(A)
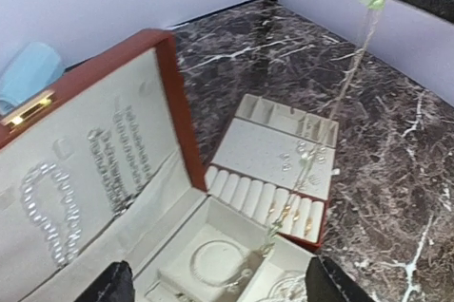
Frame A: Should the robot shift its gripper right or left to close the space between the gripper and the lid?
left

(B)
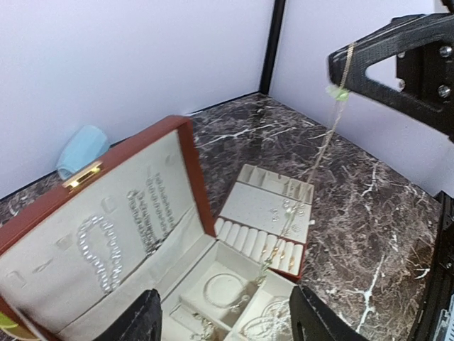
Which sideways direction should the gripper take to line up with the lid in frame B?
left

